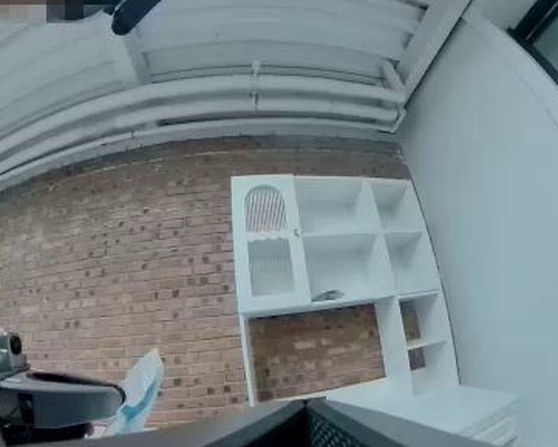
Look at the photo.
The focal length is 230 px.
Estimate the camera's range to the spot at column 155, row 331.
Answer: 1.088 m or so.
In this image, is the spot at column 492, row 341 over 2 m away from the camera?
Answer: nope
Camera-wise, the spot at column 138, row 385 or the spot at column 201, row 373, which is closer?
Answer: The spot at column 138, row 385, I think.
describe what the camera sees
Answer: A white shelving unit stands against a brick wall under a white ceiling with pipes, with dark gripper parts and a white-and-blue item at the lower left.
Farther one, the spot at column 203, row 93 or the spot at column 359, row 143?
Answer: The spot at column 359, row 143, it's more distant.
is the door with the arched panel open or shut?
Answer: shut
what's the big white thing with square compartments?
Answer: a shelving unit
